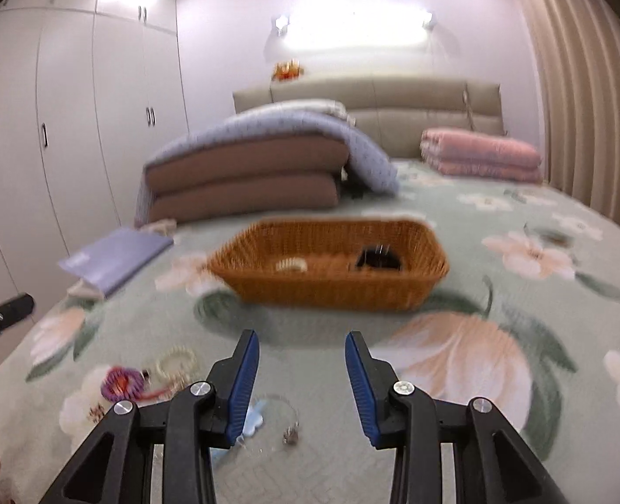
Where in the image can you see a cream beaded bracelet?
[177,363]

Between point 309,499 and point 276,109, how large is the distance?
1.44m

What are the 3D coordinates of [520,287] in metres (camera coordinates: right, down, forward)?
(0.310, 0.046, 0.302)

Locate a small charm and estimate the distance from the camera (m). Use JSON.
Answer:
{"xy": [291, 436], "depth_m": 0.170}

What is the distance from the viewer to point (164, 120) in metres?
1.64

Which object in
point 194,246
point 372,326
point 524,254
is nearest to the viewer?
point 372,326

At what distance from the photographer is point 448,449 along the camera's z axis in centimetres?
14.3

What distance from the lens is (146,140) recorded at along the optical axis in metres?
1.48

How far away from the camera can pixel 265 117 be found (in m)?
0.69

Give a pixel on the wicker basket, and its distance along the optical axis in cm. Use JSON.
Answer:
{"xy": [330, 285], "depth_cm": 28.7}

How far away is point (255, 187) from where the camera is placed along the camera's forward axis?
28.77 inches

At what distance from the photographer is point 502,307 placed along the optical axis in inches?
10.71

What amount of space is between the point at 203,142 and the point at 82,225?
3.092 feet

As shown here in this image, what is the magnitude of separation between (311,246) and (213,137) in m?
0.50

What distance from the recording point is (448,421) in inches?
2.42

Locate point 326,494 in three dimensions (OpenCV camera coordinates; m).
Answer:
(0.013, 0.163, 0.126)

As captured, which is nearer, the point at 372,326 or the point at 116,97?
the point at 372,326

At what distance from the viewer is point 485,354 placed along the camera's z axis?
0.21 metres

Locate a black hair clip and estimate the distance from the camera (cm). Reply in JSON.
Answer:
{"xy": [378, 258], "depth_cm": 32.6}

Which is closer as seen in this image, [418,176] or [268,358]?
[268,358]

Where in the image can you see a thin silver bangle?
[280, 409]

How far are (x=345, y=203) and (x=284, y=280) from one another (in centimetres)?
53.4

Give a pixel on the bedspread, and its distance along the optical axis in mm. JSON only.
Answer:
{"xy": [501, 372], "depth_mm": 190}
